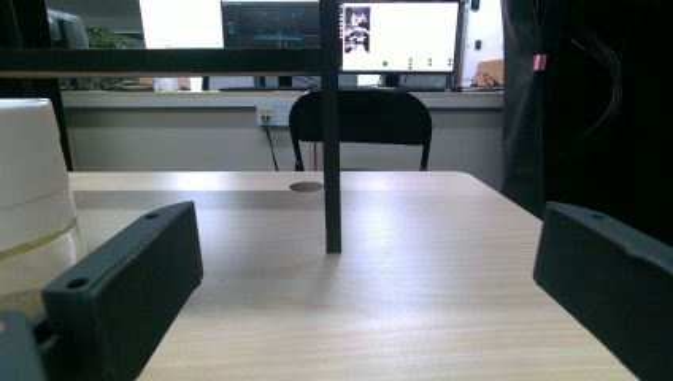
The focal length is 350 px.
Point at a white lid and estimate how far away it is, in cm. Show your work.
Pixel: (35, 197)
Edges: (38, 99), (38, 237)
Span in the image = 237 - 99 = 138 px
Actual span ≈ 5.9 cm
Depth = focal length × actual span / span in the image = 350 × 5.9 / 138 = 15.0 cm
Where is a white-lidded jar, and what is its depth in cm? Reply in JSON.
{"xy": [40, 238], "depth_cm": 14.7}
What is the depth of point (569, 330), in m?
0.195
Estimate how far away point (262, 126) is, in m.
1.473
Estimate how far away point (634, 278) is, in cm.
7.0
